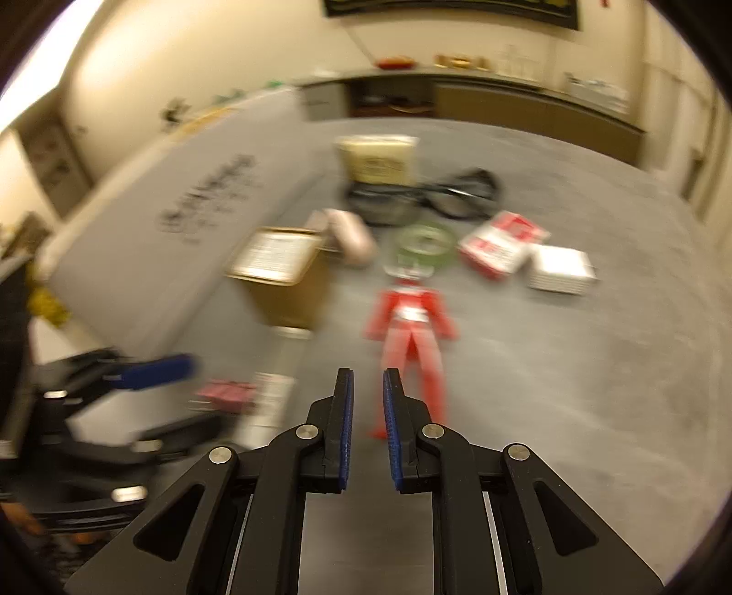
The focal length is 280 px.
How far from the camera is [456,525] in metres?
0.042

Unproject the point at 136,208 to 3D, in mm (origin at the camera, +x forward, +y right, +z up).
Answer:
(147, -165, 69)

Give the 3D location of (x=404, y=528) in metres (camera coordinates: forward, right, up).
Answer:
(0.106, 0.021, -0.112)

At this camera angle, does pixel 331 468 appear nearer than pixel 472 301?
Yes

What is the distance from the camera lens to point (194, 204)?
198 millimetres

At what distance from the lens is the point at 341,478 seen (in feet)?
0.209

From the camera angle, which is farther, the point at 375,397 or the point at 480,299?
the point at 480,299

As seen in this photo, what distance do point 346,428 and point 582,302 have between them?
7.58 inches

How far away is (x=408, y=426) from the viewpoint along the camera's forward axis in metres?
0.079

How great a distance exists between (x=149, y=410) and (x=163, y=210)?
0.154 m

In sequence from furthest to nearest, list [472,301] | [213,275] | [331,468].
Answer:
[213,275]
[472,301]
[331,468]

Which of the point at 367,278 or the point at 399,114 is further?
the point at 399,114

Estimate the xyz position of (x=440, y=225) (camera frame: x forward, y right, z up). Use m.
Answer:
(0.229, 0.066, 0.066)

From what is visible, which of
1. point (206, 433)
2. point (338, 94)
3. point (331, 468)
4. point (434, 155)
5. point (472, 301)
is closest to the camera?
point (331, 468)

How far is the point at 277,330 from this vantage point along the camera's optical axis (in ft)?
0.611

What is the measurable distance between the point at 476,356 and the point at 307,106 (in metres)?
1.290

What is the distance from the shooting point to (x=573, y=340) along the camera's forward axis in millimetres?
150

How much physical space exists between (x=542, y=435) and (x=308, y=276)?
166 mm

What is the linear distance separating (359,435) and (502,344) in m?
0.101

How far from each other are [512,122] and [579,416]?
3.938 ft

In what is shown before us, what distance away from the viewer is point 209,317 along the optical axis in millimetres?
204

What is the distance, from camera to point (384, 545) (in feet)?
0.333

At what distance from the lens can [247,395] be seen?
0.157 meters
